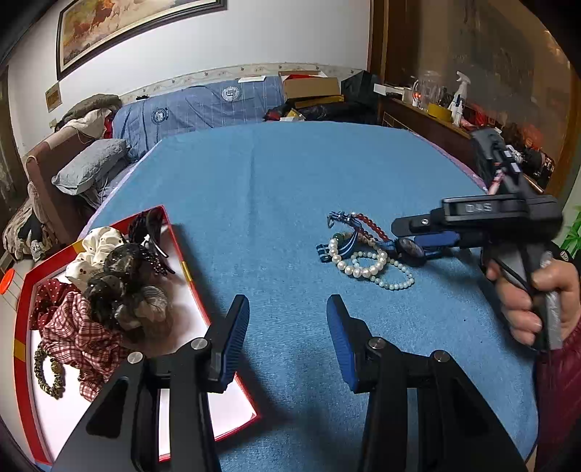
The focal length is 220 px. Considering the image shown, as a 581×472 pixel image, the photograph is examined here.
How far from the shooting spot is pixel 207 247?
0.236m

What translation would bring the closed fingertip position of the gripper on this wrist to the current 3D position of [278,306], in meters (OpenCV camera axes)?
(-0.008, 0.021, 0.058)

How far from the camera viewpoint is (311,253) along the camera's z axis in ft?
0.766

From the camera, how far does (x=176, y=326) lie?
165 mm

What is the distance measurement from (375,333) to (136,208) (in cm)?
36.0

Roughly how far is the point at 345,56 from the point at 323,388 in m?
2.024

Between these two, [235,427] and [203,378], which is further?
[235,427]

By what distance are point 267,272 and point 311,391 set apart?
0.388 feet

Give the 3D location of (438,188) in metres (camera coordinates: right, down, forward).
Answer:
(0.295, -0.104, 0.356)

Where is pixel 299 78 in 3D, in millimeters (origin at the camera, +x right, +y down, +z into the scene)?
(71, -975, 1072)

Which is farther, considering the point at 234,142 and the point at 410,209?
the point at 234,142

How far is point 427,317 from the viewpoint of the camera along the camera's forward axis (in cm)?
17.6

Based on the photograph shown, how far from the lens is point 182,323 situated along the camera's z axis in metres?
0.168

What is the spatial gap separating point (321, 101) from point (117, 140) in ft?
4.909

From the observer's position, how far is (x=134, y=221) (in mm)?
210

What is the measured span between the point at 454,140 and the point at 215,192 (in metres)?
0.821

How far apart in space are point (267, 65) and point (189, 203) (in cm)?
167.4

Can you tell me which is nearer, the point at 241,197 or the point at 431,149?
the point at 241,197

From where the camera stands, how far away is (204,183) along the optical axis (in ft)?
1.107

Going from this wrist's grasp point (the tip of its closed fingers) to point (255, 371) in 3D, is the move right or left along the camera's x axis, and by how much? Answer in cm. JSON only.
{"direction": "left", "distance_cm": 2.4}

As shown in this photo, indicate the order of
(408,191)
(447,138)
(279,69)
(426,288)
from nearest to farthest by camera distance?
(426,288)
(408,191)
(447,138)
(279,69)

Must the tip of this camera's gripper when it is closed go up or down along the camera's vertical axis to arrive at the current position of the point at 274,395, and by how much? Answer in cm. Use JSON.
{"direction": "down", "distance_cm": 7.5}

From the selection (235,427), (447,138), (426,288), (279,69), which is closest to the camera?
(235,427)

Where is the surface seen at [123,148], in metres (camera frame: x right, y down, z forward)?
(-1.238, -0.702, 1.224)

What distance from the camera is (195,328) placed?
0.165m

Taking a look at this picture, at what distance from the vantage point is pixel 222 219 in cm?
27.2

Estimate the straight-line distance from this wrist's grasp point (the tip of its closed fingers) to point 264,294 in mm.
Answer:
71
